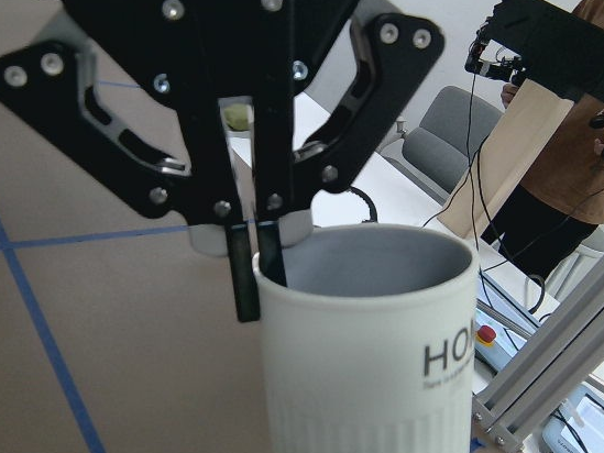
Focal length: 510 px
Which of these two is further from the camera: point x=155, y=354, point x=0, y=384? point x=155, y=354
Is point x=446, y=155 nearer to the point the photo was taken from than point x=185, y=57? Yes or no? no
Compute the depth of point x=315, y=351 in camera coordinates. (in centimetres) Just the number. 16.4
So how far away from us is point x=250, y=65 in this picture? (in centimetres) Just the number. 15.4
